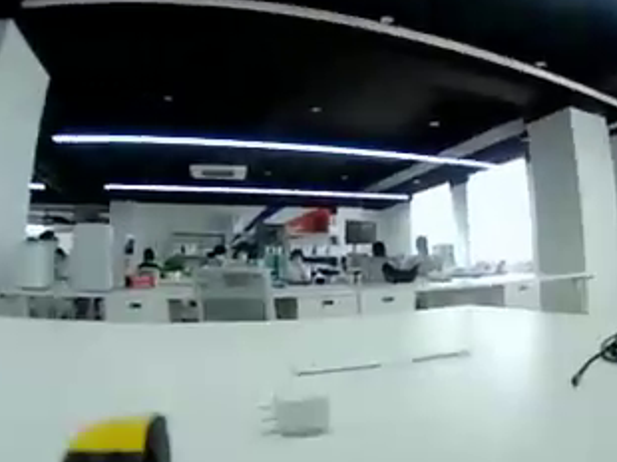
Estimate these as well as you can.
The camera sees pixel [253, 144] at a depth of 533 centimeters.
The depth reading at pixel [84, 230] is 241 centimeters.
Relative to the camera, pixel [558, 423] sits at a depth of 30 centimeters.
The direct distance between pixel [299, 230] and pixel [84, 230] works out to 427 centimeters.
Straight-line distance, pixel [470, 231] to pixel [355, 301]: 412 centimeters.
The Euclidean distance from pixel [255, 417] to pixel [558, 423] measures 29 centimeters.
